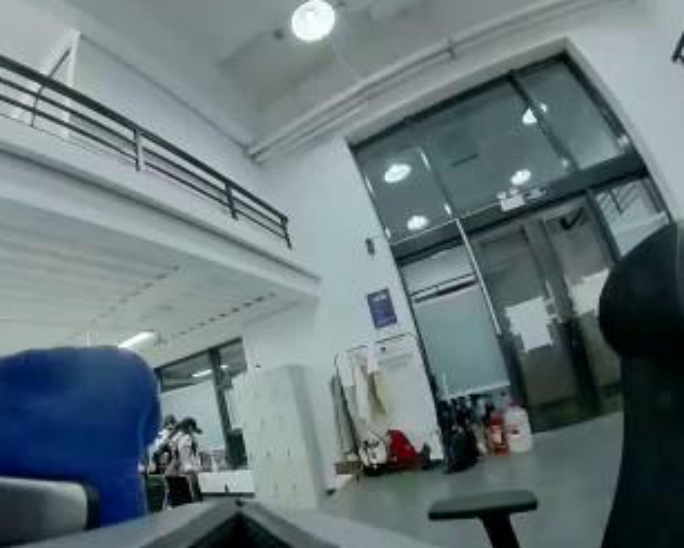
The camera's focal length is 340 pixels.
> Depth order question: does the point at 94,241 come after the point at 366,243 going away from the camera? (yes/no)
no
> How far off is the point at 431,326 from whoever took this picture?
Judging by eye, the point at 431,326 is 4.18m from the camera.
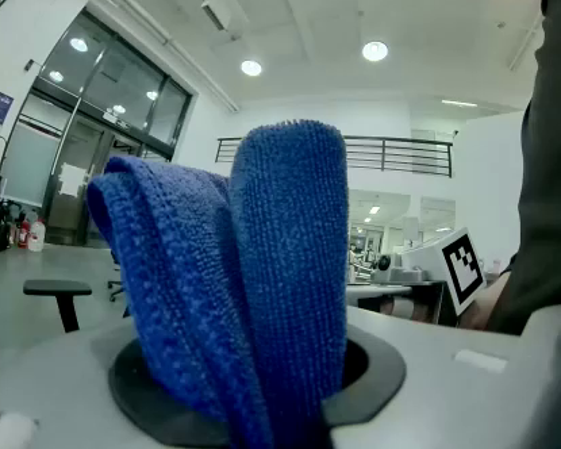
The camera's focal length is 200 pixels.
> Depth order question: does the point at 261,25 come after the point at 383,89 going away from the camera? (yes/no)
no
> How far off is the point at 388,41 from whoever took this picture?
Judging by eye, the point at 388,41 is 3.17m from the camera.
